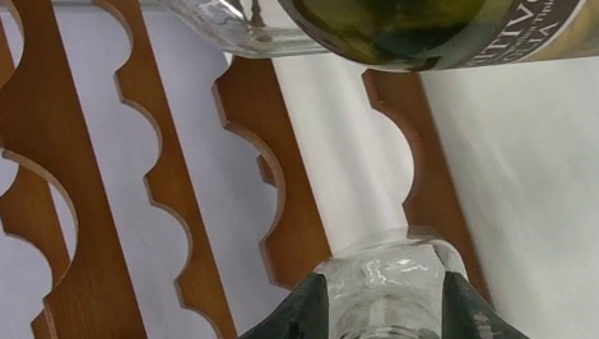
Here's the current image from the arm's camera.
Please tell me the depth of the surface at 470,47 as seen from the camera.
5.2 in
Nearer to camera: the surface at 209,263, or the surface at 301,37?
the surface at 301,37
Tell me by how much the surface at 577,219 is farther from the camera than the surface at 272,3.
4.1 in
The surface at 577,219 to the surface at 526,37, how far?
8.1 in
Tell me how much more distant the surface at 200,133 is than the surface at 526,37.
22.6 in
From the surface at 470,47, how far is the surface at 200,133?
23.5 in
